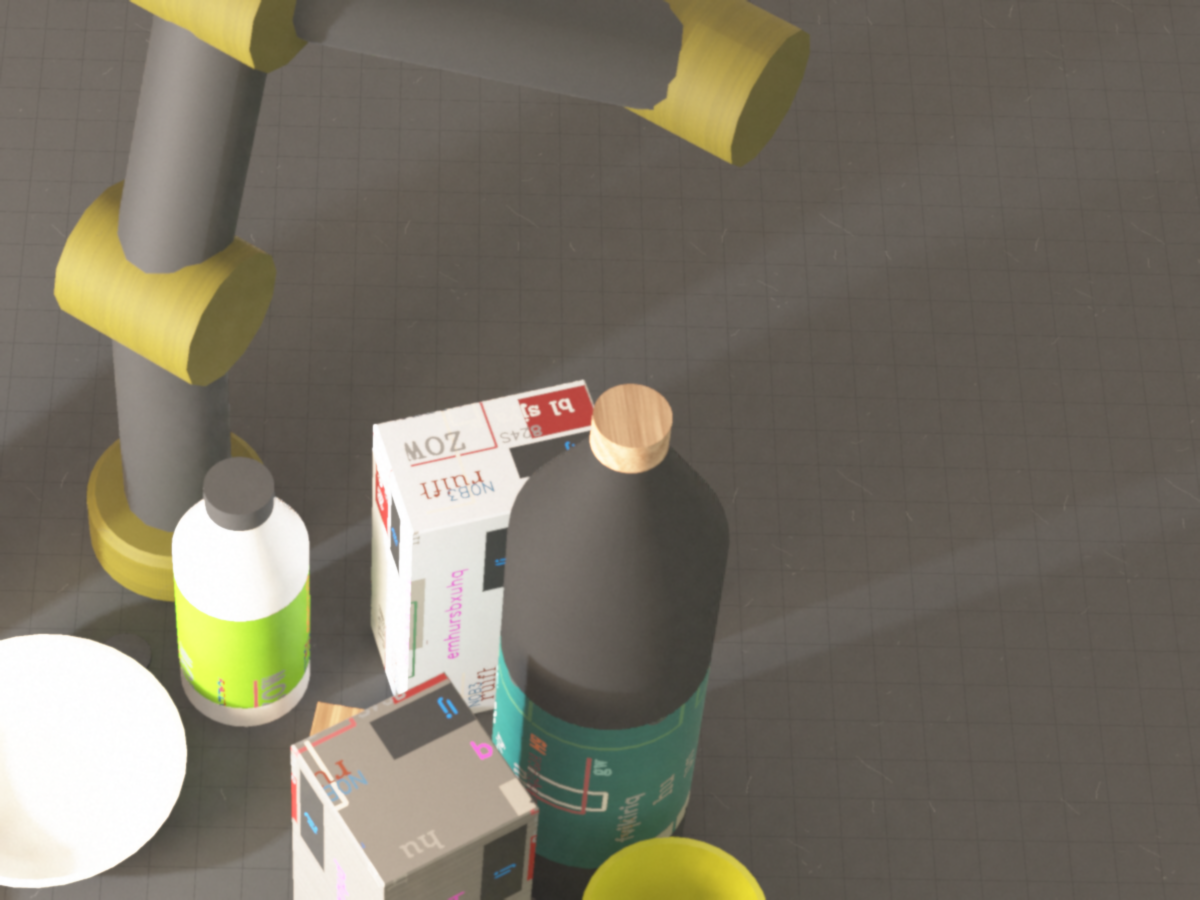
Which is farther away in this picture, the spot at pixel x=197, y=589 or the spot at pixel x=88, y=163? The spot at pixel x=88, y=163
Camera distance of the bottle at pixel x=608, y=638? 1.39 metres
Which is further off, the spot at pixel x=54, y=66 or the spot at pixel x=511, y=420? The spot at pixel x=54, y=66
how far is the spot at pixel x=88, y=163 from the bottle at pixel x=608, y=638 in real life 0.54 metres
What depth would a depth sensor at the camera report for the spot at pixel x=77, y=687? 1.61 metres
